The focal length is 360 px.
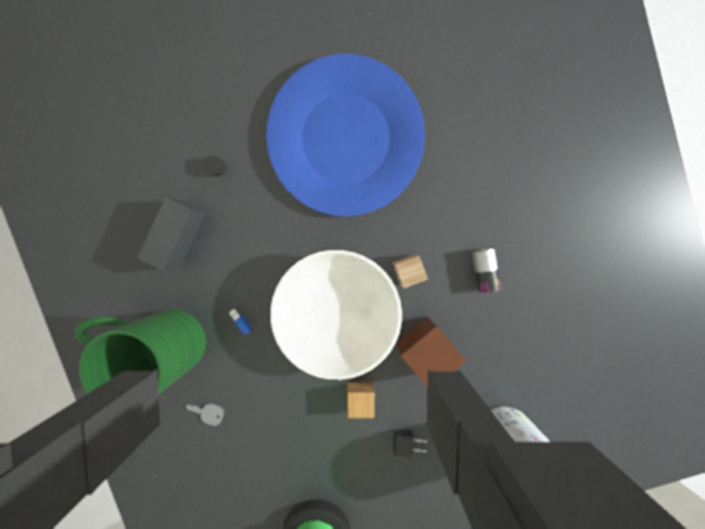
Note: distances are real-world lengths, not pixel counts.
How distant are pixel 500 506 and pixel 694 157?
1.531 m

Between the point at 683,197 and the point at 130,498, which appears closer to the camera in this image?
the point at 683,197

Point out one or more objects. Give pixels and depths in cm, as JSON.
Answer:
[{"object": "plug", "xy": [241, 321], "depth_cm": 44.0}, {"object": "bowl", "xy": [336, 314], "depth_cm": 44.7}, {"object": "battery", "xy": [486, 270], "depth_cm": 42.1}, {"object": "plate", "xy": [346, 134], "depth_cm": 43.1}, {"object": "mug", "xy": [127, 353], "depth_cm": 42.2}, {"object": "cube", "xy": [428, 350], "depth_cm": 40.1}]

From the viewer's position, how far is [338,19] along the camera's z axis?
16.74 inches

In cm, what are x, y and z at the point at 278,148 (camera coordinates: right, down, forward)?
(-8.7, -13.7, 42.4)

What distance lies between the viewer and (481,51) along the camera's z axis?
0.427 metres

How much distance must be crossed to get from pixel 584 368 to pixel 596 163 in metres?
0.255

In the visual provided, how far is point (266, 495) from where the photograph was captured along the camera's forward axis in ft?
1.542

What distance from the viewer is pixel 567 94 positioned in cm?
43.0

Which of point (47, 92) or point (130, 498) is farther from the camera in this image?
point (130, 498)

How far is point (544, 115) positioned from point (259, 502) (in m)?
0.606

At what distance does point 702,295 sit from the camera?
17.62 inches

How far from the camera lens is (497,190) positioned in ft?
1.441

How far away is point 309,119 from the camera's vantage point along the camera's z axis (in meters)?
0.430

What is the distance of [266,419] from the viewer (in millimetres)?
462

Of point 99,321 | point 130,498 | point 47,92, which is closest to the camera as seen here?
point 99,321

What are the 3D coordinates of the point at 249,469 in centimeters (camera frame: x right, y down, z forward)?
(-13.3, 26.6, 46.7)

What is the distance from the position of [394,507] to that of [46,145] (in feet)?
2.073
